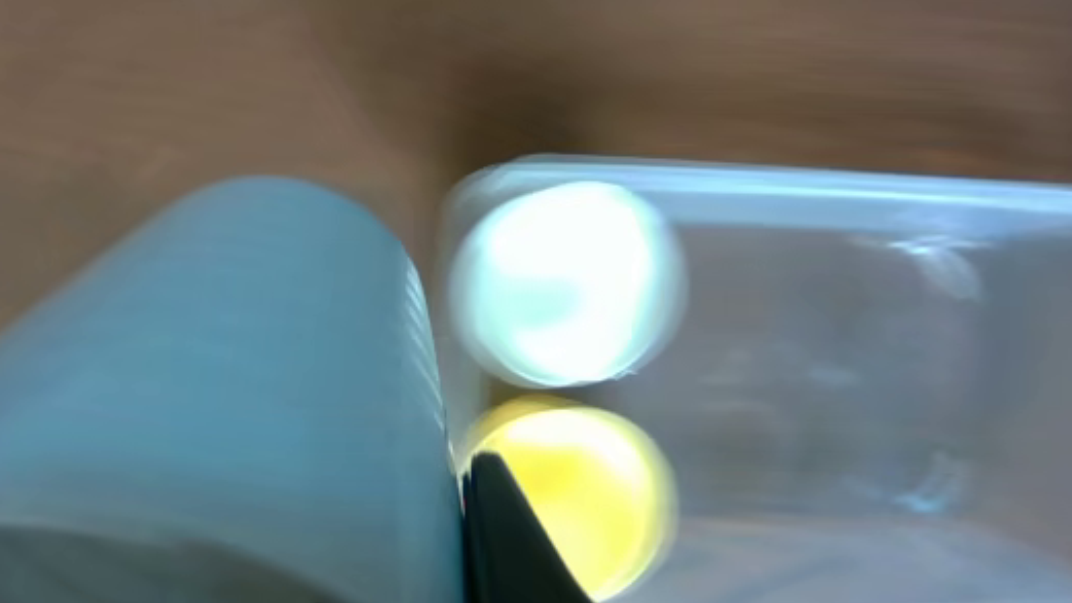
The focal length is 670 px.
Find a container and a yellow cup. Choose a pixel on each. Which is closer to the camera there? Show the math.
Container: pixel (856, 400), depth: about 36.4 cm
Yellow cup: pixel (587, 464), depth: about 28.0 cm
Comparison: 28.0 < 36.4
Closer: yellow cup
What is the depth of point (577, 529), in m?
0.275
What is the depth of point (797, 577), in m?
0.361
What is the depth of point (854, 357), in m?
0.364
